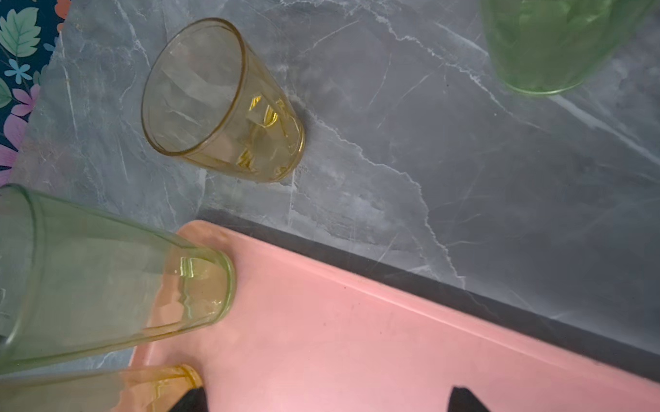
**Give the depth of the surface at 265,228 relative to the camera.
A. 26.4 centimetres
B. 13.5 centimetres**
A

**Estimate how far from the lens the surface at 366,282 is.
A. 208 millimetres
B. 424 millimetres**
A

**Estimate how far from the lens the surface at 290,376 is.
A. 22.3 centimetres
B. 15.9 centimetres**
A

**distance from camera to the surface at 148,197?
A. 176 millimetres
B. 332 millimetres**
B

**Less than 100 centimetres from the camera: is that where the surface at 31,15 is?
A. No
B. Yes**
B

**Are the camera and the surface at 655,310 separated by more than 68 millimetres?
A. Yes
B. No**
A

